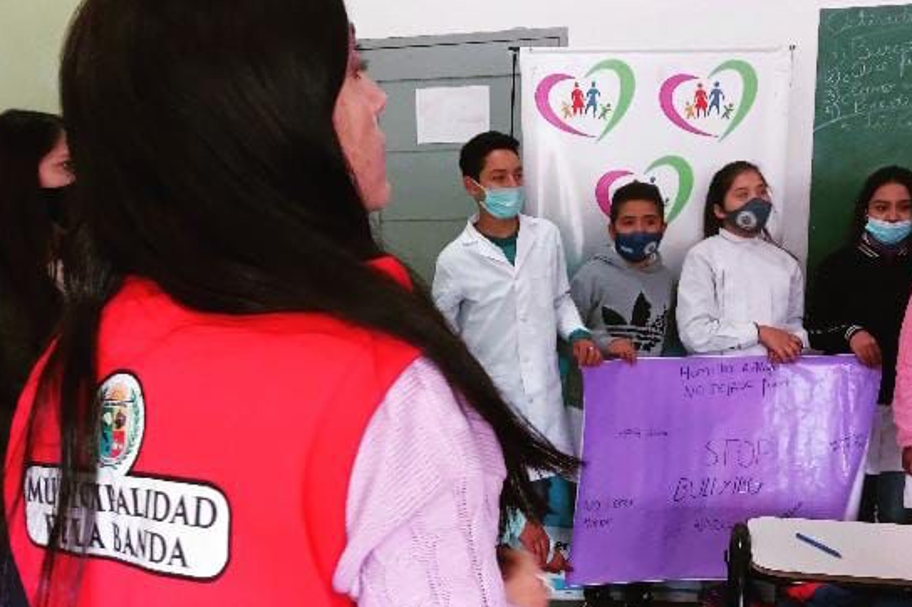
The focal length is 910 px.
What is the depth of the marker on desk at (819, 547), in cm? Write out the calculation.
Edge pixels: (795, 533), (841, 556)
True size ≈ 10.4 cm
Size in the image = √((841 − 795)² + (556 − 533)²) = 51 px
Depth = focal length × true size / size in the image = 910 × 10.4 / 51 = 185.6 cm
